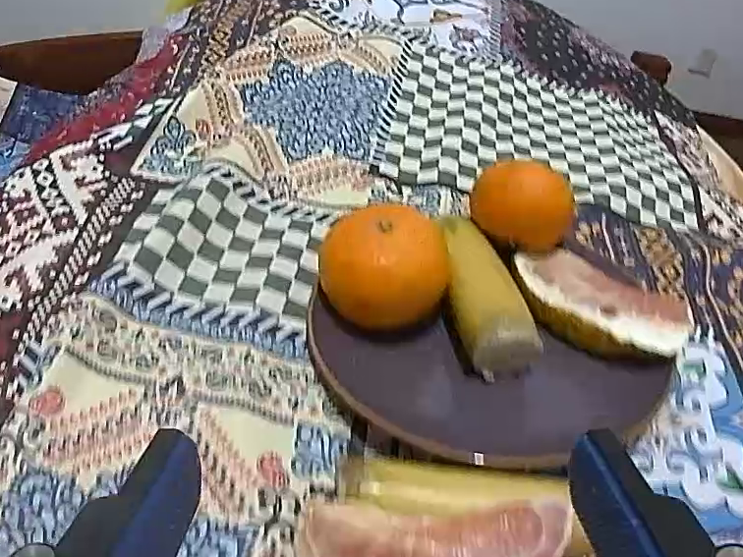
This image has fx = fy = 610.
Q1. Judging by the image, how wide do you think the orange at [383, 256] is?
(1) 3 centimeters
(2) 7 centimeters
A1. 2

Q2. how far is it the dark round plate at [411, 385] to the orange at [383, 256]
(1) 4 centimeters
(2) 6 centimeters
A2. 2

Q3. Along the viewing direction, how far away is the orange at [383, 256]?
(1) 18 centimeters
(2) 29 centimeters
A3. 2

